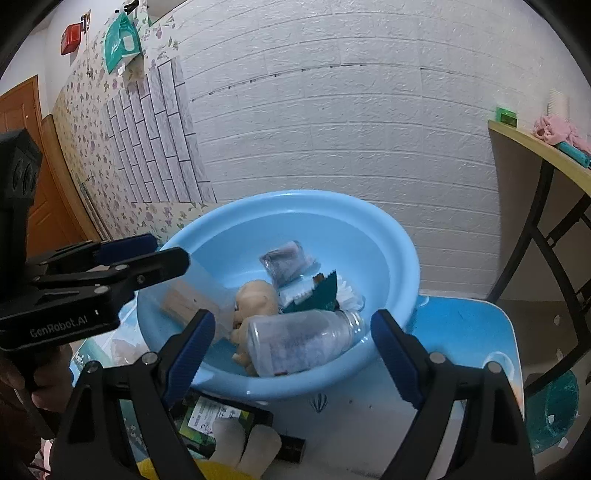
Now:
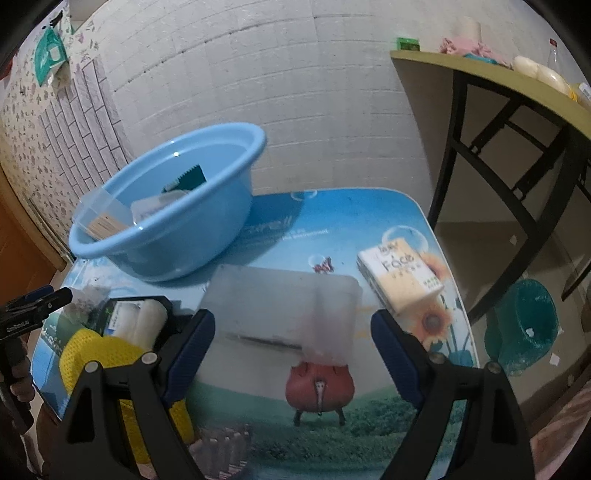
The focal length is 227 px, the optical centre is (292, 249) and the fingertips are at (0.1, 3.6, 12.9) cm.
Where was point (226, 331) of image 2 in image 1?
[353, 468]
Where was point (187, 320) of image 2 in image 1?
[300, 447]
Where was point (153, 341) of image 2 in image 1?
[265, 469]
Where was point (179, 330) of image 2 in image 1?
[293, 456]
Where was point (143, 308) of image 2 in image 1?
[253, 435]
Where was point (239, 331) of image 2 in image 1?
[366, 471]
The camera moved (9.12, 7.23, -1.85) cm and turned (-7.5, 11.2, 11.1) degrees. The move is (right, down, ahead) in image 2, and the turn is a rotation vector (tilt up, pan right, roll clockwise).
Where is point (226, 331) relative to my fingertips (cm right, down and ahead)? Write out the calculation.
In image 1: (353, 468)
Lens distortion: too large to triangulate
Depth by eye: about 14.1 cm
Right of the camera: about -4.4 cm
Down from the camera: about 5.5 cm
Offset = (right, down, depth) - fingertips = (-4.4, 5.5, 14.1) - (0.1, 3.6, 12.9) = (-4.5, 1.9, 1.2) cm
Between the fingers? no
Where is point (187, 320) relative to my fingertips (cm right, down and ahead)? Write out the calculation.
In image 1: (300, 447)
Lens distortion: too large to triangulate
Depth by eye: about 15.7 cm
Right of the camera: about -8.3 cm
Down from the camera: about 5.6 cm
Offset = (right, down, depth) - fingertips = (-8.3, 5.6, 15.7) - (0.1, 3.6, 12.9) = (-8.4, 2.0, 2.8) cm
Between the fingers? no
